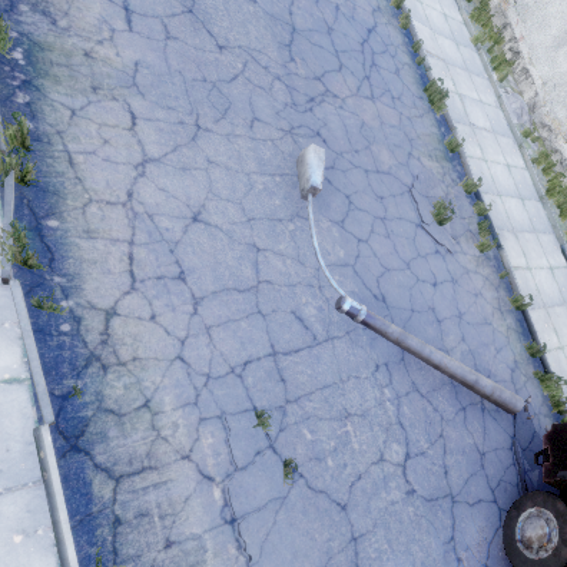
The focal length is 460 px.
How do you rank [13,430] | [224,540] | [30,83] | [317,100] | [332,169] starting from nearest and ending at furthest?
[13,430] → [224,540] → [30,83] → [332,169] → [317,100]

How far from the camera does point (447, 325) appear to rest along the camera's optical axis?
26.4 ft

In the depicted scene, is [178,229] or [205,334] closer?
[205,334]

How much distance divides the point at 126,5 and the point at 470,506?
9144 mm

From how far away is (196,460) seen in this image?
5091 millimetres

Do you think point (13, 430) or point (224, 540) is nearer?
point (13, 430)

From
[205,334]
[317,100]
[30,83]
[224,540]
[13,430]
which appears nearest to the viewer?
[13,430]

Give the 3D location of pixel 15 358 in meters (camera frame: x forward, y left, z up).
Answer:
(4.82, 2.57, -0.77)

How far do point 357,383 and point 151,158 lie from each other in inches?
164

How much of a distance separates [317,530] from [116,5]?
781 cm

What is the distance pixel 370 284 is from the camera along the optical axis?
24.8 feet

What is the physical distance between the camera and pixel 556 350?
31.1ft

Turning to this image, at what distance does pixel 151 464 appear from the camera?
16.0 ft

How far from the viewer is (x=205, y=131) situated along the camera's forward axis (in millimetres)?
7304

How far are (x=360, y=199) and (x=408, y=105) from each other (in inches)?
143

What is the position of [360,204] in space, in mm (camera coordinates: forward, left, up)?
(8300, -1408, 1387)

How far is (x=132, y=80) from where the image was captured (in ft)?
23.2

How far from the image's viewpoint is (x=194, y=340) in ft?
18.8

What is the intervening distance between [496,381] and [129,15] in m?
8.39

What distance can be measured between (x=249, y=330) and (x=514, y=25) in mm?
14409

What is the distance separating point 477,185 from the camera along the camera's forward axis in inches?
396

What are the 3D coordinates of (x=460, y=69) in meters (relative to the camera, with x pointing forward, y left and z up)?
(12.71, -4.88, 5.77)
